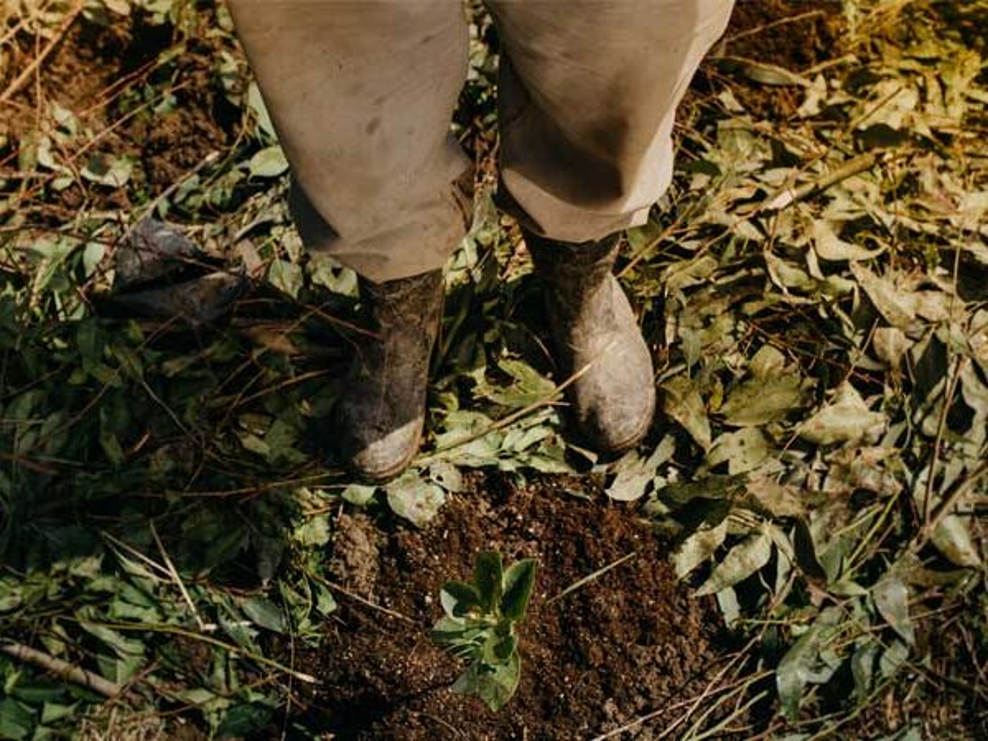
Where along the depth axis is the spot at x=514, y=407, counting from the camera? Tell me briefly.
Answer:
Somewhere near 6.6 ft.
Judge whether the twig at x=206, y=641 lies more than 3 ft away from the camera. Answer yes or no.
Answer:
Yes.
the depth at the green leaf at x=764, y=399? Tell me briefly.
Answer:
Looks like 6.5 ft.
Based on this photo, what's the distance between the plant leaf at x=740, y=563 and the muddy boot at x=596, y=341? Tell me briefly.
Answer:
roughly 1.1 ft
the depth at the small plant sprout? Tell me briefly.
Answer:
Close to 5.8 ft.
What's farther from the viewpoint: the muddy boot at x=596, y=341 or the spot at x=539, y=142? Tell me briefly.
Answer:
I'd go with the muddy boot at x=596, y=341.
